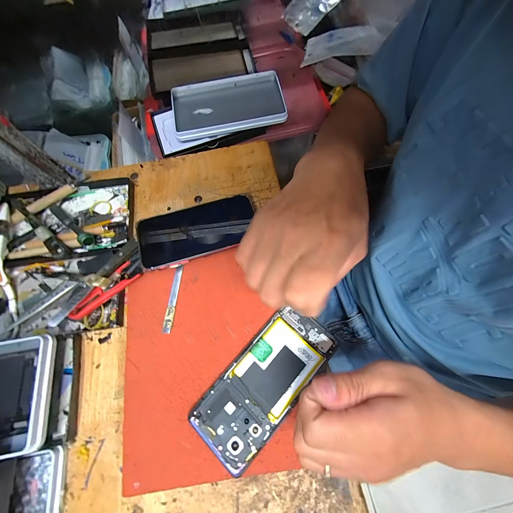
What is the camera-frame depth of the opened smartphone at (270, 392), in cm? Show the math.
Opposite edges: (313, 319), (211, 450)
Real span across the line of sight ≈ 17.3 cm
Apparent span = √((313 - 211)² + (450 - 319)²) = 166 px
Focal length ≈ 230 px
Depth = focal length · real span / apparent span = 230 · 17.3 / 166 = 24.0 cm
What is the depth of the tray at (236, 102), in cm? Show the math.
Opposite edges: (173, 116), (283, 96)
Real span across the line of sight ≈ 18.5 cm
Apparent span = √((283 - 173)² + (116 - 96)²) = 112 px
Depth = focal length · real span / apparent span = 230 · 18.5 / 112 = 38.0 cm
